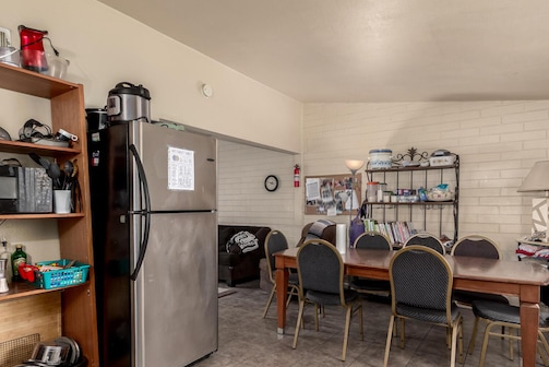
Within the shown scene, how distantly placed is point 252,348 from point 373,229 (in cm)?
230

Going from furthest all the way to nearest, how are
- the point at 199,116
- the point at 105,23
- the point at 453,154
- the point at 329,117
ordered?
the point at 329,117, the point at 453,154, the point at 199,116, the point at 105,23

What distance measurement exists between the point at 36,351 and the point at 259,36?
2.94 metres

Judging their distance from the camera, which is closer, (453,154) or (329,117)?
(453,154)

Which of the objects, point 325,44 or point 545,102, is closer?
point 325,44

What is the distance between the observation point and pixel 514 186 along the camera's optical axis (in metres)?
4.08

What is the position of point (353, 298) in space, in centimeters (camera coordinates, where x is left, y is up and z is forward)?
(-66, -97, 293)

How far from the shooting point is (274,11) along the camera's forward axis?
2.63 meters

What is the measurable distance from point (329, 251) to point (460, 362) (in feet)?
4.34

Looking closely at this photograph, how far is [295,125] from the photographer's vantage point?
539cm

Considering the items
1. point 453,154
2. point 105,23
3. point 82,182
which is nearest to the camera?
point 82,182

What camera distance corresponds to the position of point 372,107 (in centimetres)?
500

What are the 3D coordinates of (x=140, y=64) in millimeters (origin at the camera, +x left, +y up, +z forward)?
(1154, 1011, 3023)

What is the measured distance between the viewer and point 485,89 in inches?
148

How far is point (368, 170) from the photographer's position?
479 centimetres

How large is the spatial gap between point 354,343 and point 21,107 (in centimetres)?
319

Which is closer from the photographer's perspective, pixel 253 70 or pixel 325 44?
pixel 325 44

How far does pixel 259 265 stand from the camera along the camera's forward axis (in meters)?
5.50

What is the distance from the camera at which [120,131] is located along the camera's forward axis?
2265mm

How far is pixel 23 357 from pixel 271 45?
3102 millimetres

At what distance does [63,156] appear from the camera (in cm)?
241

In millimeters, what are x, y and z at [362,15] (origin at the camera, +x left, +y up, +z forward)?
(-608, 1154, 2508)

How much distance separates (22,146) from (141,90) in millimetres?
829
